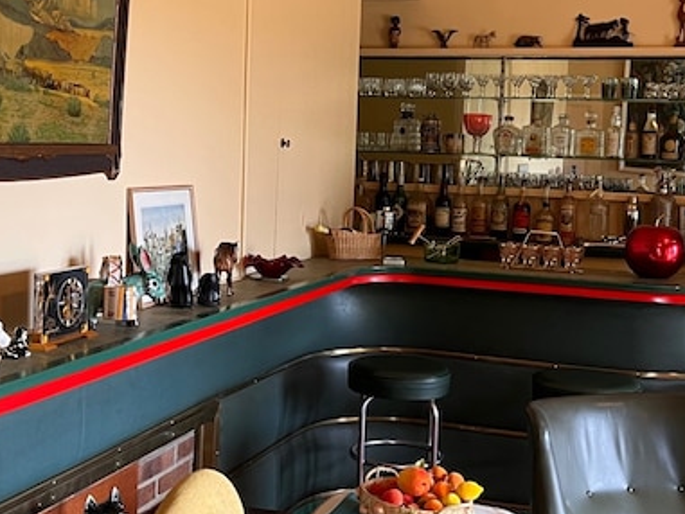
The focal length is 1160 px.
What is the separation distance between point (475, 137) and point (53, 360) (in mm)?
4171

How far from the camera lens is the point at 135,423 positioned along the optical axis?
11.3 ft

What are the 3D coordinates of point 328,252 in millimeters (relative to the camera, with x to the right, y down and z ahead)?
(-71, -22, 5530)

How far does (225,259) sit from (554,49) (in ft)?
10.5

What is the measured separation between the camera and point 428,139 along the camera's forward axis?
22.0 ft

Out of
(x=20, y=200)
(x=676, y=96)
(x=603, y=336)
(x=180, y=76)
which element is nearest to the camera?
(x=20, y=200)

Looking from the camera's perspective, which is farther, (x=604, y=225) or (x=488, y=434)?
(x=604, y=225)

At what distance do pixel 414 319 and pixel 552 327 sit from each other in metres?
0.62

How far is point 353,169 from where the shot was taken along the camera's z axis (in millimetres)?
6276

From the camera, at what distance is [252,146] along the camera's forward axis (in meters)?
4.74

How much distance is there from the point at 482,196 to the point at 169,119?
312 cm

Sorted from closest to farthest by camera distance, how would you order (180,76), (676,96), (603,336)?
(180,76), (603,336), (676,96)

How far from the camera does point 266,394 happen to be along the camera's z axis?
4485mm

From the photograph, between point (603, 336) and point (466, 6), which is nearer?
point (603, 336)

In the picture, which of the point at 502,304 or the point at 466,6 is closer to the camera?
the point at 502,304

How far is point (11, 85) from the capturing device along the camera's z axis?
2.98m

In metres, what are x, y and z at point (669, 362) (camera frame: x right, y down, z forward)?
(1.41, 0.45, 5.09)

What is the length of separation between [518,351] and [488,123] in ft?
5.81

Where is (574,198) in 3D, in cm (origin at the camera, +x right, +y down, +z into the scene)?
(130, -33, 659)

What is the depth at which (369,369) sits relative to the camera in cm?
462

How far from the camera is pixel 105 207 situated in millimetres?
3602

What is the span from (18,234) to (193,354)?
2.78 feet

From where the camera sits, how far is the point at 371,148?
6.73 meters
